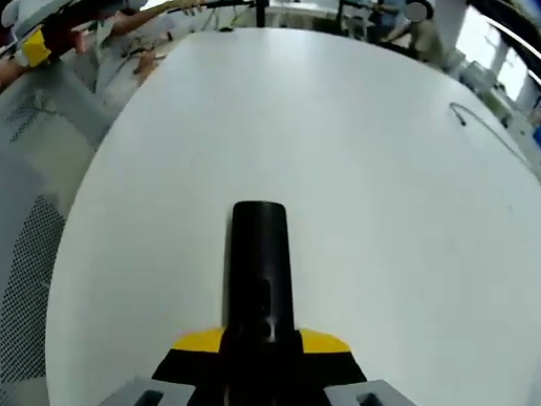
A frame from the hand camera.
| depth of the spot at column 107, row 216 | 0.16 m |
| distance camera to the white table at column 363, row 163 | 0.20 m |
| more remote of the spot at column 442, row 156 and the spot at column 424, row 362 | the spot at column 442, row 156 |
